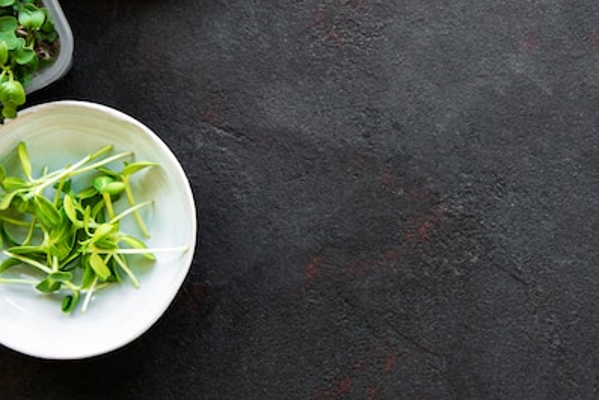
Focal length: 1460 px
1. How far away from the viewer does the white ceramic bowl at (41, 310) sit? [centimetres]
74.0
